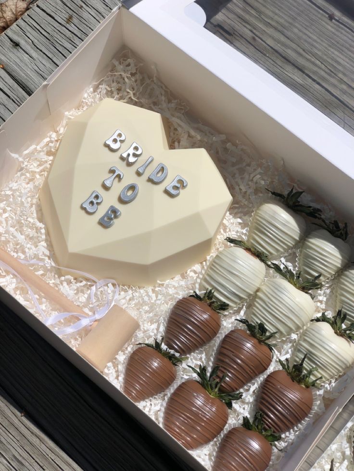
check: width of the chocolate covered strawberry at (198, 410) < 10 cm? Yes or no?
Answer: yes
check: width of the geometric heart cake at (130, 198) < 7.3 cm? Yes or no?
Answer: no
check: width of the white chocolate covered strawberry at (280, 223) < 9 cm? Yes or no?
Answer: yes
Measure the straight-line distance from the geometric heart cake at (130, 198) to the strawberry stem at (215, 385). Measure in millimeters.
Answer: It comes to 163 mm.
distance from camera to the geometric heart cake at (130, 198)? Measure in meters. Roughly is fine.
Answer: Roughly 0.64 m from the viewpoint.
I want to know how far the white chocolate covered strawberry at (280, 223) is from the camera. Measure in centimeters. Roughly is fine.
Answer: 65 cm.
